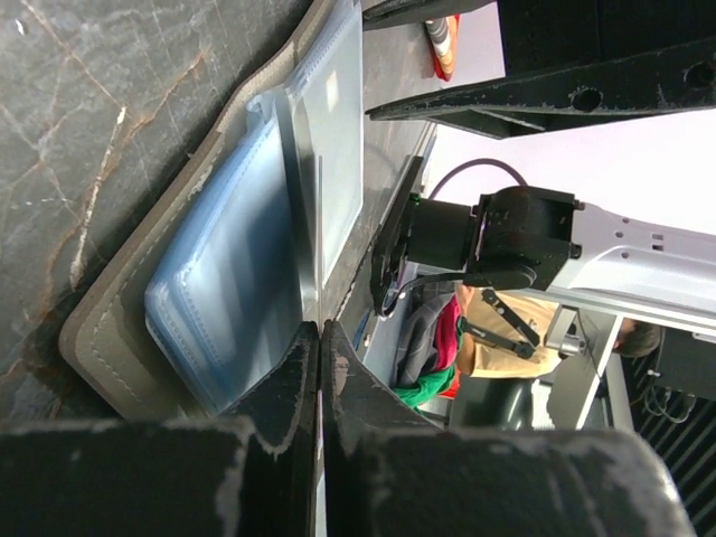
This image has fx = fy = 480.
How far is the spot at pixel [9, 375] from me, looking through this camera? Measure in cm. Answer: 7.0 centimetres.
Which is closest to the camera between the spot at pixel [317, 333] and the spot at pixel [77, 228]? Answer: The spot at pixel [77, 228].
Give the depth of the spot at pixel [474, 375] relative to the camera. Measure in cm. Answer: 162.6 centimetres.
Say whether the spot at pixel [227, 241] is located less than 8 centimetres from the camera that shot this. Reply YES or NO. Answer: NO.
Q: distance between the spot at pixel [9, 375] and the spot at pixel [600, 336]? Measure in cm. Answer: 106.2 centimetres.
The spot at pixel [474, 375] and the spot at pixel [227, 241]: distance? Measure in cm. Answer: 161.7 centimetres.
